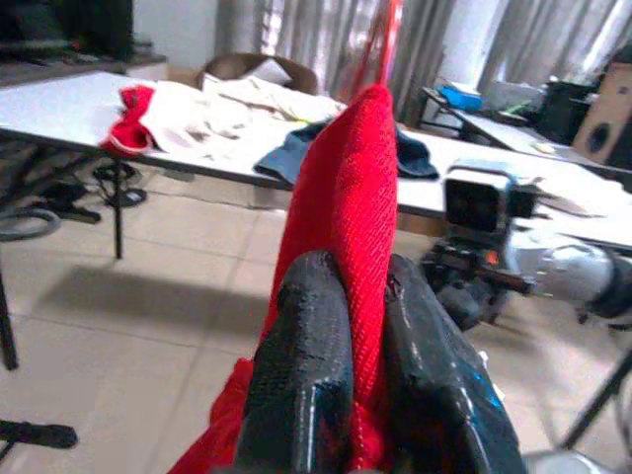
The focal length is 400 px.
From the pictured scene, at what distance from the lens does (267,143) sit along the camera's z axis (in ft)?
2.918

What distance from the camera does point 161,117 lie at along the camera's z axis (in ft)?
2.619

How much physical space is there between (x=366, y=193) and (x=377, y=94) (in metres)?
0.037

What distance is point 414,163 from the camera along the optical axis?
0.921 meters

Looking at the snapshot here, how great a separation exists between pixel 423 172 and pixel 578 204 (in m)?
0.376

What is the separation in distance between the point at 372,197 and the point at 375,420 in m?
0.042

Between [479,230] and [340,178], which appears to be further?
[479,230]

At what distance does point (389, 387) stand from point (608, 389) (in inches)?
52.75

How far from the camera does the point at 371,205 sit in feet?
0.267

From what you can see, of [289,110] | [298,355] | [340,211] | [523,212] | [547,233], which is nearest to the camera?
[298,355]

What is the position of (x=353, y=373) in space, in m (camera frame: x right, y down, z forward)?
(0.006, 0.022, 0.064)

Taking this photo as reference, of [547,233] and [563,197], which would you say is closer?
[547,233]

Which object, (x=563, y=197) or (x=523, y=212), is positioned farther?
(x=563, y=197)

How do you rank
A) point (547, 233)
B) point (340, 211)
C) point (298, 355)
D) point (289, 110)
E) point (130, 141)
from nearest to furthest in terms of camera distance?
point (298, 355) → point (340, 211) → point (547, 233) → point (130, 141) → point (289, 110)

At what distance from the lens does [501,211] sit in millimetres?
271

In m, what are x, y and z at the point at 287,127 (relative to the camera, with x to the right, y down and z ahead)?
(-0.071, -0.264, 0.946)

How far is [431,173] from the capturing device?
91.1 cm

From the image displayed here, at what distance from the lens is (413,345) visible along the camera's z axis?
6.1 centimetres

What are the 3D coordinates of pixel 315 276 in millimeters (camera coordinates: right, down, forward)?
(0, 7, 71)

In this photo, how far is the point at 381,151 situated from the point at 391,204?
0.049 feet

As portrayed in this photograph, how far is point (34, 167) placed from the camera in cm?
92.5

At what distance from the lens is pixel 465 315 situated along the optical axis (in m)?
0.279
